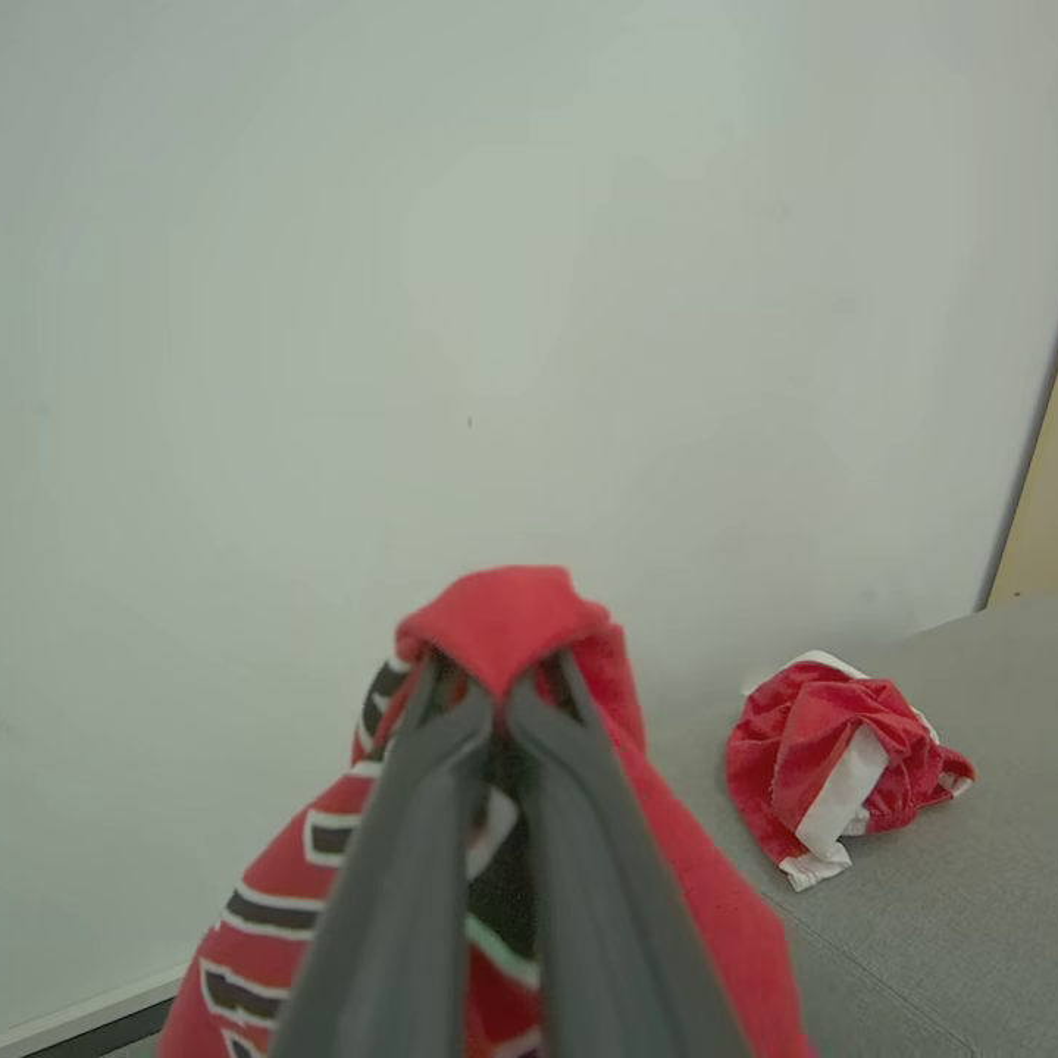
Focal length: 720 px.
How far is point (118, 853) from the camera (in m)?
0.600
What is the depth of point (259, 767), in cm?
65.7
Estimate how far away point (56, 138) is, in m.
0.442
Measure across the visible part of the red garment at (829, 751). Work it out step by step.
Actual span ≈ 15.5 cm
Opposite edges: (778, 673), (881, 830)
Apparent span = √((881 - 778)² + (830 - 673)²) = 188 px
